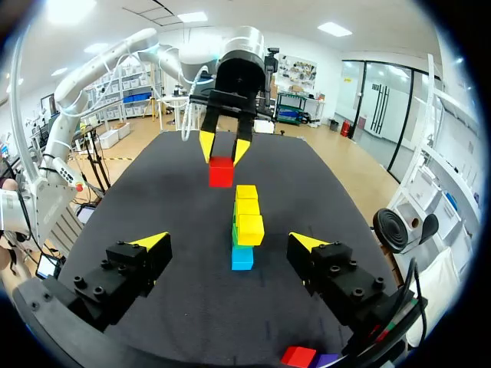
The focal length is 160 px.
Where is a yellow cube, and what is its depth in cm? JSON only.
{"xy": [249, 224], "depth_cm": 19.7}
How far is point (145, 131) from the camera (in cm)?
280.9
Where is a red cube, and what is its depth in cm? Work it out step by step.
Location: (220, 165)
Endpoints: (221, 157), (221, 187)
Apparent size = 187 − 157 = 30 px
True size ≈ 4.0 cm
Distance = focal length × true size / apparent size = 160 × 4.0 / 30 = 21.3 cm
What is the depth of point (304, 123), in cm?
397.2
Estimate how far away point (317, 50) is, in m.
3.084
